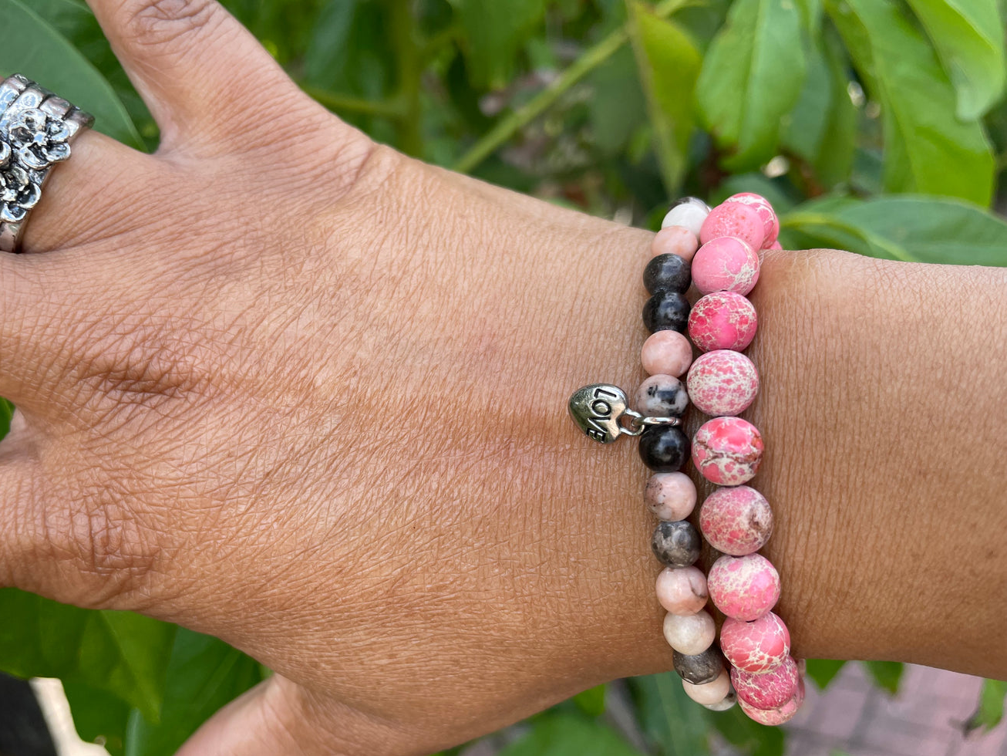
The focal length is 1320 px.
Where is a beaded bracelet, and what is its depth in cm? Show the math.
Pixel: (712, 456)
Opposite edges: (685, 202), (729, 706)
Apparent span = sqrt((729 - 685)^2 + (706 - 202)^2) = 506 px
Real span ≈ 7.0 cm
Distance = focal length * real span / apparent span = 1320 * 7.0 / 506 = 18.3 cm
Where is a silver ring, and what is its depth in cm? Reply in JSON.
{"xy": [5, 162], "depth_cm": 18.5}
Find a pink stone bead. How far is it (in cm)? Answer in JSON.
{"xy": [722, 383], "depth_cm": 18.0}
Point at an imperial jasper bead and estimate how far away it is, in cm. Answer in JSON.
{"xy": [743, 585], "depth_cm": 18.1}
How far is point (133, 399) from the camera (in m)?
0.191
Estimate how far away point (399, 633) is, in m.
0.198
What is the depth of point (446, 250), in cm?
20.3
